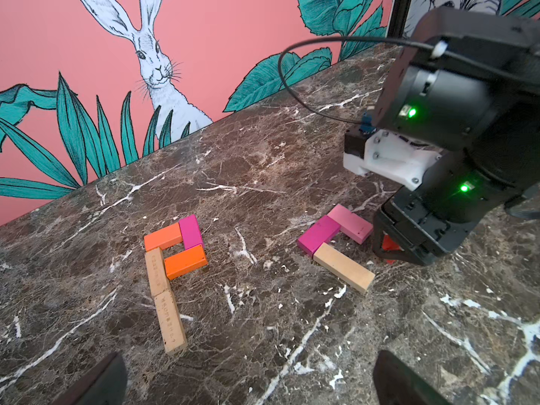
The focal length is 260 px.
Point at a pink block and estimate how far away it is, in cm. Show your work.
Position in the image: (325, 229)
Endpoints: (303, 249), (334, 220)
Size in pixels = √((334 - 303)² + (249 - 220)²) = 42 px
True size ≈ 6.3 cm
Distance from the camera = focal length × true size / size in pixels = 260 × 6.3 / 42 = 39.0 cm
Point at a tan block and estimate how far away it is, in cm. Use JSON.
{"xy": [350, 271], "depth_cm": 32.6}
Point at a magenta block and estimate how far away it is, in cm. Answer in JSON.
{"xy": [189, 222], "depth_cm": 41.8}
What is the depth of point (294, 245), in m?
0.379
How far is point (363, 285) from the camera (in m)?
0.313
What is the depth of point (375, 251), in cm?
31.6
